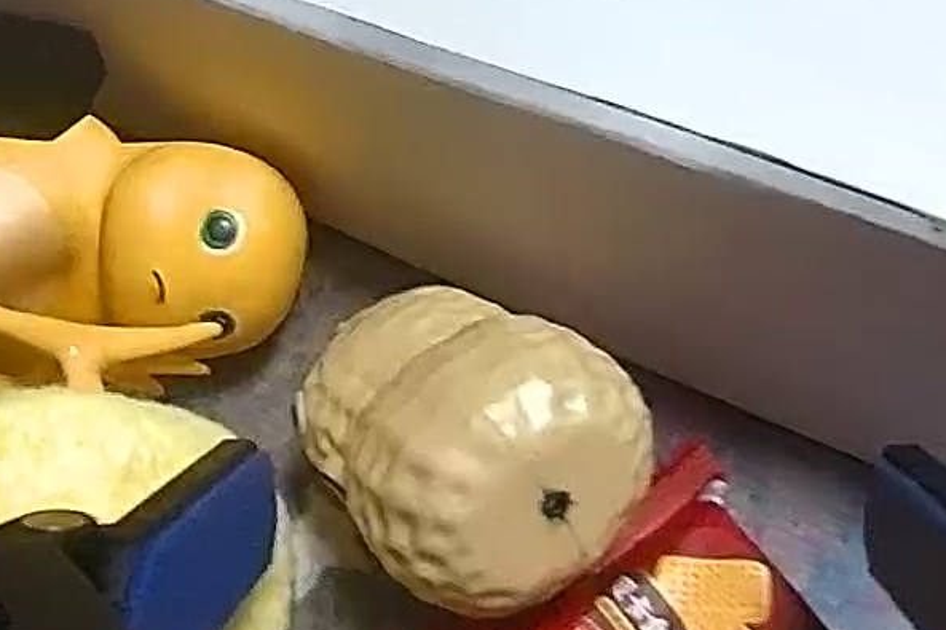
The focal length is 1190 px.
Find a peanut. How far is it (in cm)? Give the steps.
Position in the image: (482, 452)
Opposite edges: (352, 525), (605, 351)
Size in pixels = √((605 - 352)² + (525 - 351)²) = 307 px
Actual size ≈ 4.3 cm
Depth = focal length · actual size / size in pixels = 1190 · 4.3 / 307 = 16.7 cm
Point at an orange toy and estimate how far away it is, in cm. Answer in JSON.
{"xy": [91, 252], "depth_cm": 20.2}
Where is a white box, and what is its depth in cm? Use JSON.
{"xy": [825, 220], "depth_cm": 15.8}
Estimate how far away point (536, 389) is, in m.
0.157
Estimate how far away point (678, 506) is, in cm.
17.4
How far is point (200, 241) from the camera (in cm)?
19.6
